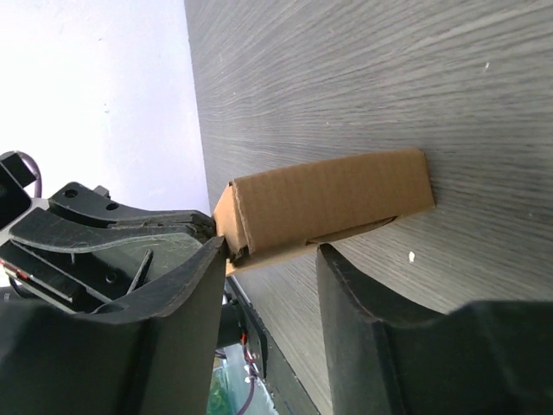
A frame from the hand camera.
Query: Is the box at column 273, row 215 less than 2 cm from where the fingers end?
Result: No.
